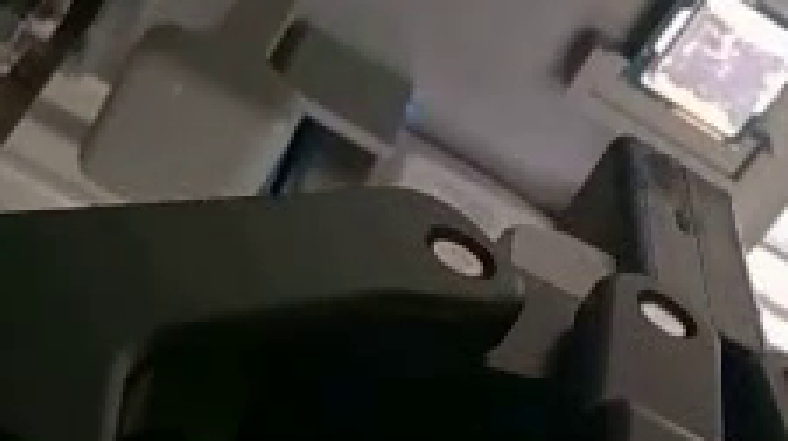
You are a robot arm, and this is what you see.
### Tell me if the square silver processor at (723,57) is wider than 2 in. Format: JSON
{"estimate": false}

